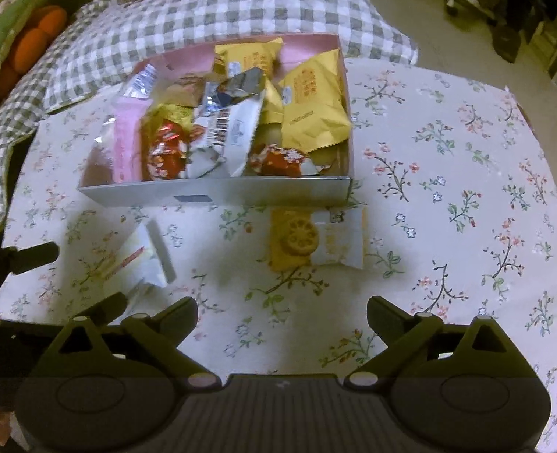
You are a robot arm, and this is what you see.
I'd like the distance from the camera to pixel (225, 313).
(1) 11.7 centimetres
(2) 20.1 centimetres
(2)

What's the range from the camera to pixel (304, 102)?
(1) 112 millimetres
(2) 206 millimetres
(2)

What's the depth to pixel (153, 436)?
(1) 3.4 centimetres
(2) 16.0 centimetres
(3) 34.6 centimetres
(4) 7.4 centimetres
(1)

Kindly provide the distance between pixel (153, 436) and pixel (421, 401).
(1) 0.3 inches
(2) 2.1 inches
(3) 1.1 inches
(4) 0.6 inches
(2)

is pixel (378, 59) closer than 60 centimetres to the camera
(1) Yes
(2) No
(1)

